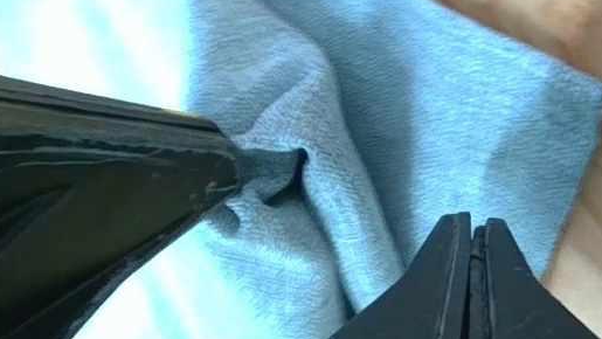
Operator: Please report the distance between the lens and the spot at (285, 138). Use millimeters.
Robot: 171 mm
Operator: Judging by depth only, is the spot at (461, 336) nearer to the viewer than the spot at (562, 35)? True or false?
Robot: true
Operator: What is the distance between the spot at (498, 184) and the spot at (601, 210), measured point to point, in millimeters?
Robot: 23 mm
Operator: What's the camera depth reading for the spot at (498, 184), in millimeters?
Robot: 152 mm
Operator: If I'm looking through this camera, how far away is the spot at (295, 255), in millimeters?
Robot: 185 mm
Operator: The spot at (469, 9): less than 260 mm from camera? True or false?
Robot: true
